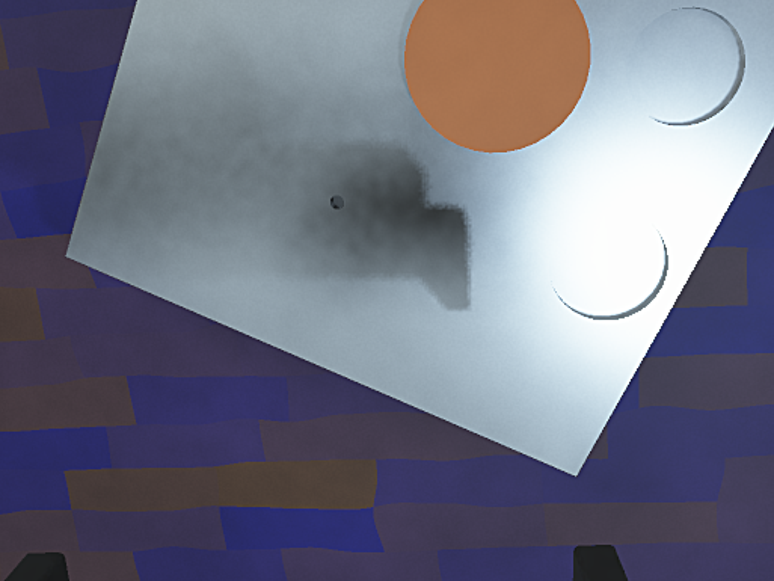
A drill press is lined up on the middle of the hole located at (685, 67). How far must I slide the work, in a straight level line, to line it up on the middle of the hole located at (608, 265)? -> 6.1 centimeters
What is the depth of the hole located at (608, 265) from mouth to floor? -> 0.3 centimeters
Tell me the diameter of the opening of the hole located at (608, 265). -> 3.6 centimeters
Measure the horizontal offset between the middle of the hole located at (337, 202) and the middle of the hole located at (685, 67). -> 10.8 centimeters
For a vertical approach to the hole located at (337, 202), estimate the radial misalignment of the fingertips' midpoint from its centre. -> 5.5 centimeters
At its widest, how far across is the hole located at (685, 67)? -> 3.2 centimeters
